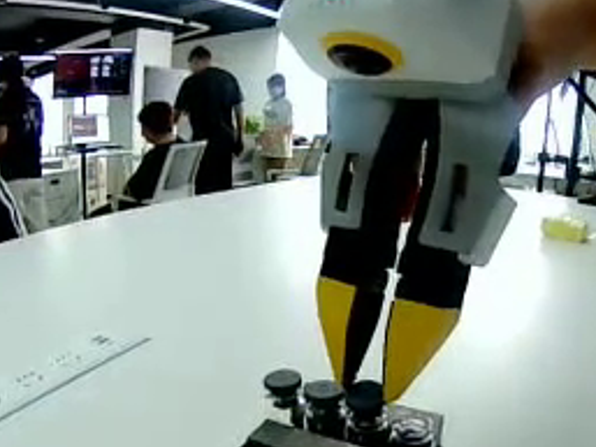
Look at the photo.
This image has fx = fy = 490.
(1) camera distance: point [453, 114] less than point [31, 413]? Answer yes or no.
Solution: yes
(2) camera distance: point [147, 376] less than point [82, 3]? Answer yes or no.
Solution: yes
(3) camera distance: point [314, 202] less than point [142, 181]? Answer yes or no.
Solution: yes
